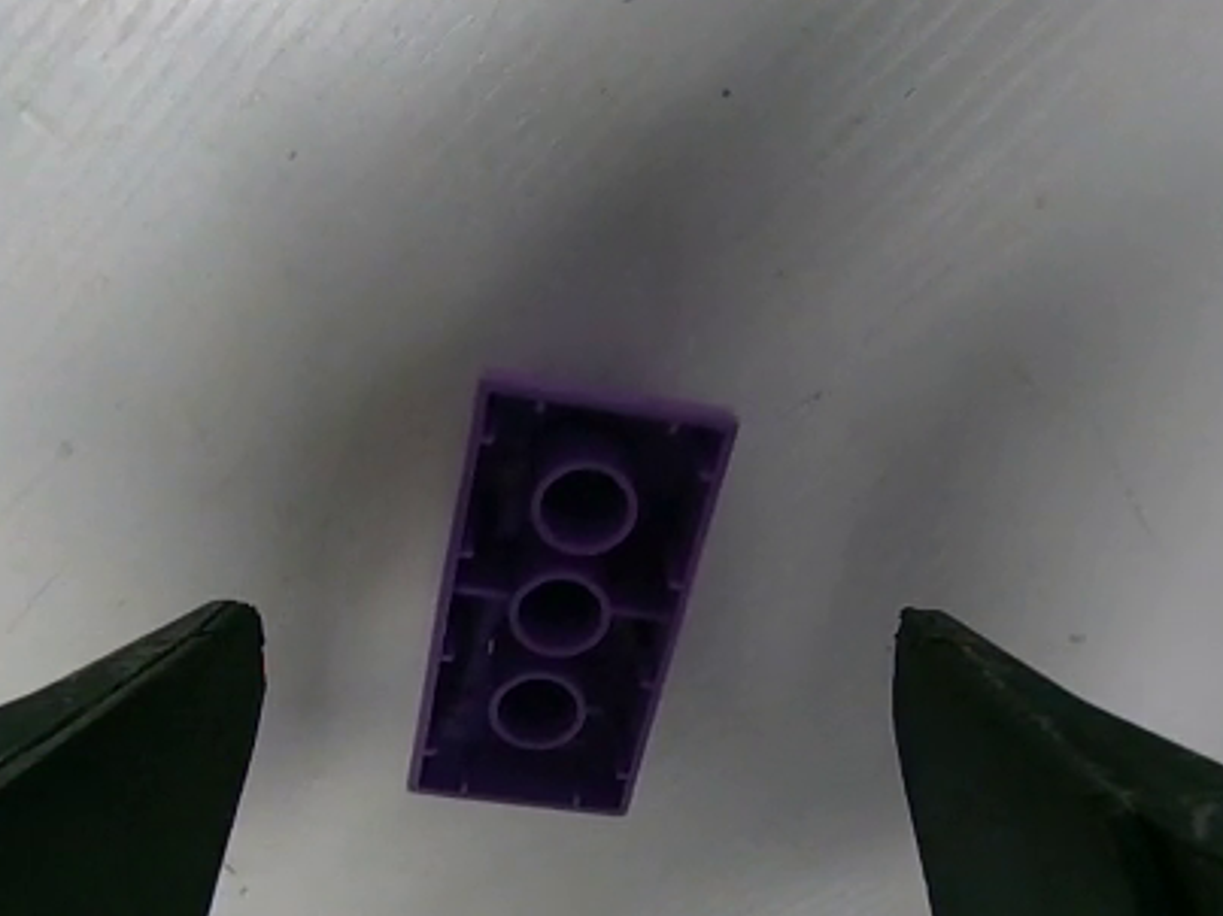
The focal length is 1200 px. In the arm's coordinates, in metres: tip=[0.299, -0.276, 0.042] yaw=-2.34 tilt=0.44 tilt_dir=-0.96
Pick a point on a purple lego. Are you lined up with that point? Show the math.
Purple lego: pixel (587, 486)
Going straight down, the gripper lands at: (569, 605)
Error right in the image ≈ 0.002 m
Error up in the image ≈ 0.016 m
Image right, in the arm's axes = (cos(yaw), sin(yaw)) = (cos(-2.34), sin(-2.34)) = (-0.696, -0.718)
Image up, in the arm's axes = (-sin(yaw), cos(yaw)) = (0.718, -0.696)
Move = error right × image right + error up × image up = 0.002 × (-0.696, -0.718) + 0.016 × (0.718, -0.696) = (0.010, -0.013) m
New position = tip + move = (0.299, -0.276) + (0.010, -0.013) = (0.309, -0.289) m
Length of the move = √(0.010² + (-0.013)²) = 0.016 m
Lined up (within 0.02 m)? 0.016 < 0.02, so yes
